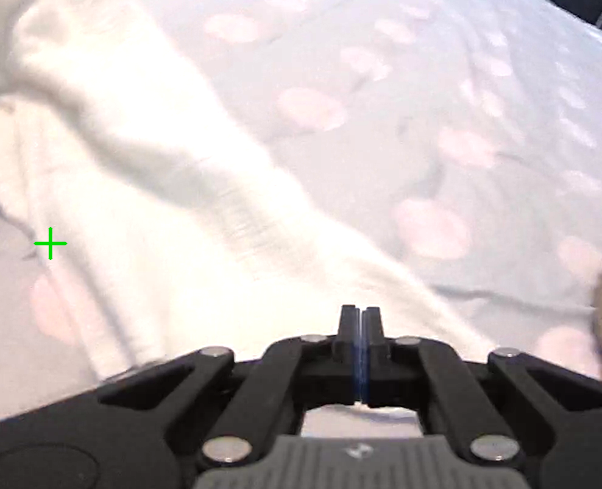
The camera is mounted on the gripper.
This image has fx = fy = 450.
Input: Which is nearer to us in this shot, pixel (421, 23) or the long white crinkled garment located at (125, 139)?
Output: The long white crinkled garment located at (125, 139).
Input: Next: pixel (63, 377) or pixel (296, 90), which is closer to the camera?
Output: Pixel (63, 377).
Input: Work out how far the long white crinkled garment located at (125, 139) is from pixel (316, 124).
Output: ~201 mm.
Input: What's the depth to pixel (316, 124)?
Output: ~450 mm.
